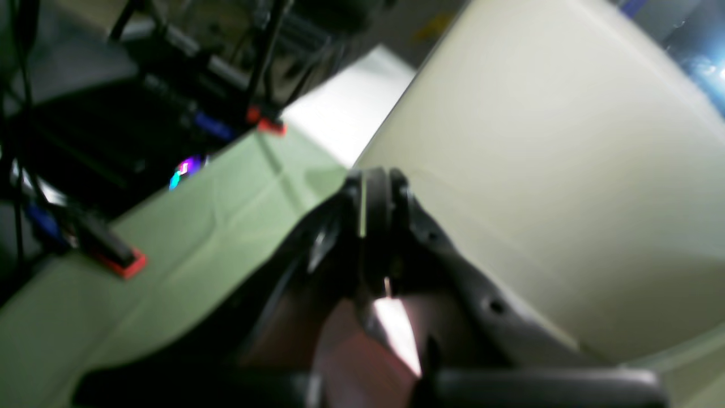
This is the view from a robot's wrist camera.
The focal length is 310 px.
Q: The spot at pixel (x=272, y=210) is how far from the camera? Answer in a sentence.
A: The range from the camera to the spot at pixel (x=272, y=210) is 51.3 cm.
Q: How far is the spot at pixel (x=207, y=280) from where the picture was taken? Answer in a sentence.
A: From the viewpoint of this photo, the spot at pixel (x=207, y=280) is 39.5 cm away.
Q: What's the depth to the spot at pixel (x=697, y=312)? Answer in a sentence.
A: The image puts the spot at pixel (x=697, y=312) at a depth of 59.6 cm.
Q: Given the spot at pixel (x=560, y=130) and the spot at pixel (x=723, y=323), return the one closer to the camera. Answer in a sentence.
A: For the spot at pixel (x=560, y=130) versus the spot at pixel (x=723, y=323), closer to the camera is the spot at pixel (x=560, y=130).
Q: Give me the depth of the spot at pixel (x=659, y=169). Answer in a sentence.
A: Looking through the camera, the spot at pixel (x=659, y=169) is about 48.2 cm away.
